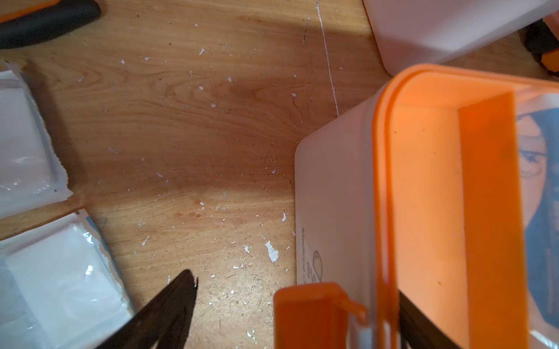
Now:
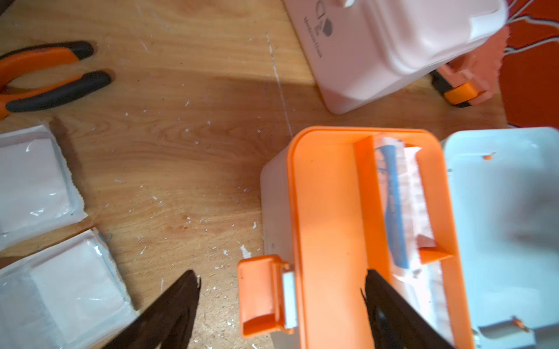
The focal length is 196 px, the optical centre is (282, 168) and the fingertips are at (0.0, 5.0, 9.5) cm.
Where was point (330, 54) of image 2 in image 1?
out of view
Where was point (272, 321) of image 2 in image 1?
out of view
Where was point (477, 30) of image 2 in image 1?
out of view
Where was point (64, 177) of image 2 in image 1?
[43, 142]
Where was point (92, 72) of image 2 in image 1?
out of view
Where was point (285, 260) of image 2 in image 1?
[356, 300]
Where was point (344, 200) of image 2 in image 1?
[443, 200]
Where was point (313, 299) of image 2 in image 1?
out of view
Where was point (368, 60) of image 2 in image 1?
out of view
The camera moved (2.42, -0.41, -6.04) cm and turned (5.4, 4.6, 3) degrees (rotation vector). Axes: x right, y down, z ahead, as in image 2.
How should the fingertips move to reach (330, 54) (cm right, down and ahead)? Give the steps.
Same point in image 1: out of view, so can't triangulate
Depth by eye: about 25.1 cm
Right of the camera: about 6.1 cm
Down from the camera: about -13.8 cm
From the fingertips = (right, down, depth) - fingertips = (6.1, -13.8, 25.1) - (0.0, 5.0, 9.5) = (6.1, -18.8, 15.6) cm
Between the fingers? no
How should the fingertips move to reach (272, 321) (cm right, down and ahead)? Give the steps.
Same point in image 1: out of view, so can't triangulate
Depth by eye: about 13.6 cm
Right of the camera: about -0.7 cm
Down from the camera: about 9.9 cm
From the fingertips = (right, down, depth) - fingertips = (-0.7, 9.9, 13.6) - (0.0, 5.0, 9.5) = (-0.7, 4.9, 4.1) cm
Between the fingers? no
